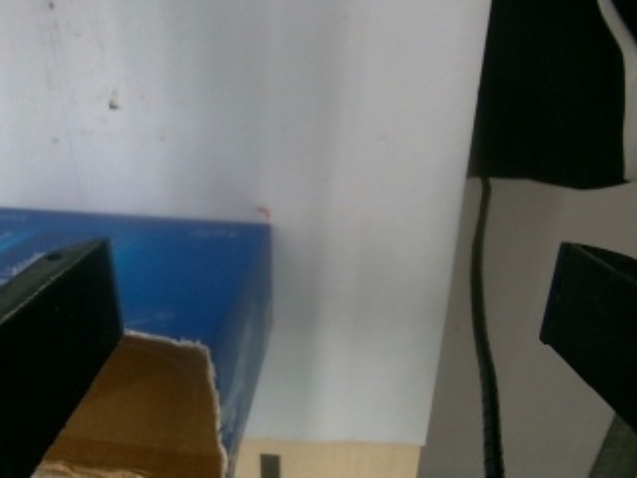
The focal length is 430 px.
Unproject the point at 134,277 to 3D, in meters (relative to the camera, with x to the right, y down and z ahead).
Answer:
(-0.104, 0.022, 0.237)

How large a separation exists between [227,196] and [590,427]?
1270 mm

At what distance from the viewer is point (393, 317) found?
1.182 feet

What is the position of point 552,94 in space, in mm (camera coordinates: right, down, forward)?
(202, -125, 387)

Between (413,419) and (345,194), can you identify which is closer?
(345,194)

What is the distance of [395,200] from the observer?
32.5 centimetres

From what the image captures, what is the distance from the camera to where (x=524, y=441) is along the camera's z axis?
47.28 inches

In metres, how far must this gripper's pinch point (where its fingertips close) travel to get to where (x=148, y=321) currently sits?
0.12

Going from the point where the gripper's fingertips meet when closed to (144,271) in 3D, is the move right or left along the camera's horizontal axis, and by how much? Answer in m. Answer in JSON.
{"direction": "left", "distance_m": 0.103}

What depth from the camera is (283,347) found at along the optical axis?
1.236 ft

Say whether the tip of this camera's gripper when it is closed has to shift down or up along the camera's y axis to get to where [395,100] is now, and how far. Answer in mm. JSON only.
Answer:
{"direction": "up", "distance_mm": 102}

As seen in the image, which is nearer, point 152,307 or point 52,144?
point 152,307

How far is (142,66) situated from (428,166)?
0.22m

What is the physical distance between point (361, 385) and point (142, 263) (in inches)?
8.92

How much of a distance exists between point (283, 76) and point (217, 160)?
0.08 m

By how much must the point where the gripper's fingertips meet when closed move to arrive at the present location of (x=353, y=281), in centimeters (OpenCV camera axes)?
(2.6, 2.7, 23.6)

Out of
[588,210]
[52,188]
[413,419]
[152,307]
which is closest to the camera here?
[152,307]

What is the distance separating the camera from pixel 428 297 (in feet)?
1.16

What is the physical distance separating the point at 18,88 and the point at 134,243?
156 millimetres

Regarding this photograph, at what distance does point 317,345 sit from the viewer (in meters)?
0.37

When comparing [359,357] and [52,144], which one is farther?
[359,357]

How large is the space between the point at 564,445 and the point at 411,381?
1091 millimetres

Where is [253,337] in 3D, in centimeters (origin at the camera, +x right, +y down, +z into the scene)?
(-4.3, 6.6, 28.5)

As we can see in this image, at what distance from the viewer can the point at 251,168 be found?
321 millimetres

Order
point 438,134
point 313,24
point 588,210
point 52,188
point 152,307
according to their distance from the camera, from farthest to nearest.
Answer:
point 588,210 > point 52,188 > point 438,134 > point 313,24 > point 152,307

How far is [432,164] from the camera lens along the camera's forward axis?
1.030 feet

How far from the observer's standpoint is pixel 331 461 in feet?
1.42
